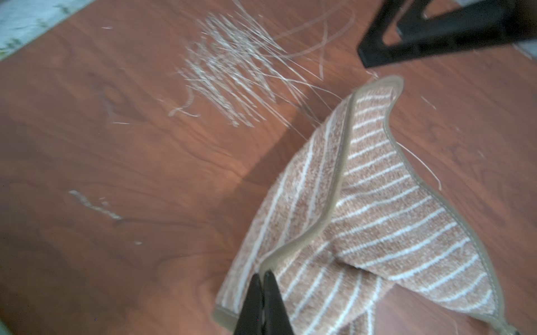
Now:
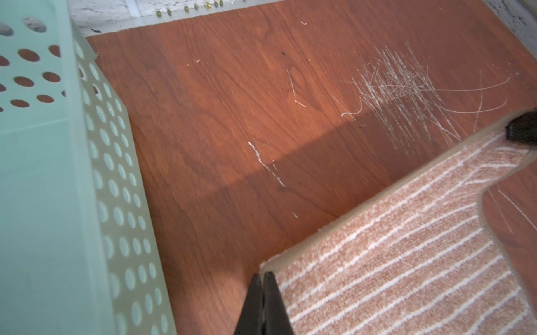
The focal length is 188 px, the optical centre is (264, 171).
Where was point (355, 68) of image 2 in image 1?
[177, 54]
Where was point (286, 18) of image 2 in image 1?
[85, 30]
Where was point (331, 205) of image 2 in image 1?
[174, 216]
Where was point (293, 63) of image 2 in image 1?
[104, 80]
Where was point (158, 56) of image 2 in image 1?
out of view
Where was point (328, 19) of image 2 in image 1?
[137, 9]
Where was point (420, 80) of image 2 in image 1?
[254, 35]
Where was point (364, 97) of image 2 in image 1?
[192, 82]
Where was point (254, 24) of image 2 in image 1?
[49, 55]
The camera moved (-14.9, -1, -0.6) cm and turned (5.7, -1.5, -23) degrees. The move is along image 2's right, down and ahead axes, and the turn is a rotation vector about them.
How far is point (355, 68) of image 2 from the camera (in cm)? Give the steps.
Same point in image 1: (177, 54)
Lens distortion: small, but non-square pixels can throw off triangulation
Depth ≈ 22.7 cm
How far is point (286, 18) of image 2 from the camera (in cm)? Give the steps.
Same point in image 1: (85, 30)
Lens distortion: small, but non-square pixels can throw off triangulation
Depth ≈ 23.4 cm
